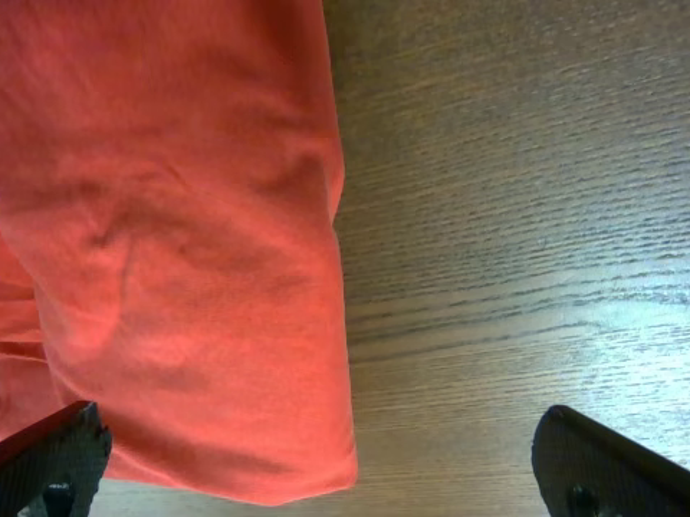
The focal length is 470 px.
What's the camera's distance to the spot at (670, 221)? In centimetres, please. The spot at (670, 221) sits about 16.5 centimetres away.
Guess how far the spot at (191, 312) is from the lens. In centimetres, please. Looks like 15.3 centimetres.
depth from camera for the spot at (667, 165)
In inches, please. The spot at (667, 165) sits about 6.2 inches away.
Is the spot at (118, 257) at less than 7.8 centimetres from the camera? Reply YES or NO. NO
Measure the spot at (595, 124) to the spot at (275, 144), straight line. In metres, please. Around 0.104 metres.
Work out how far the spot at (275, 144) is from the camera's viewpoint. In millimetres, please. Roughly 135 millimetres from the viewpoint.
